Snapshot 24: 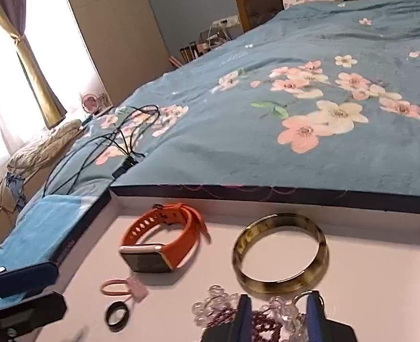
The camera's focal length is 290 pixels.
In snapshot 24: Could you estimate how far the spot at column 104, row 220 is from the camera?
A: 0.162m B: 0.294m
B

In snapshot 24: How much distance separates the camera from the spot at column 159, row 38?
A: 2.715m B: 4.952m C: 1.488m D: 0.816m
A

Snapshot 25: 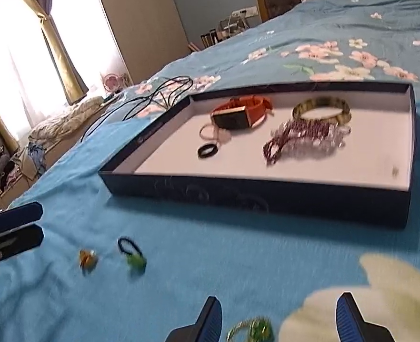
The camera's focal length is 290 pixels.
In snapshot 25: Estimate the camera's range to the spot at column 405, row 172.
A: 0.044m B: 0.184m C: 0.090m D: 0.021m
B

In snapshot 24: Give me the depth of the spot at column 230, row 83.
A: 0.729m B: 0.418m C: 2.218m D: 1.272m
A

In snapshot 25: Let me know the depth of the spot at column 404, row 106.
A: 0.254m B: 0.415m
A

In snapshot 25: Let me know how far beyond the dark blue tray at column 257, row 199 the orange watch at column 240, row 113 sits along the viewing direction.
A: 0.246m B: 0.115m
B

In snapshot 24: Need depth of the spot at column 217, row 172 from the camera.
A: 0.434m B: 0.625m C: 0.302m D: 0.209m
A

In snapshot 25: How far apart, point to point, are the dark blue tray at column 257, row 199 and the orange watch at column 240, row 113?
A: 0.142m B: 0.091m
A

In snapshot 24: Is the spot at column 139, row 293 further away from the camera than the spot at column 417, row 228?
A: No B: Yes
B

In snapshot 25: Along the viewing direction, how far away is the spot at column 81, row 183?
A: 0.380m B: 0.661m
A

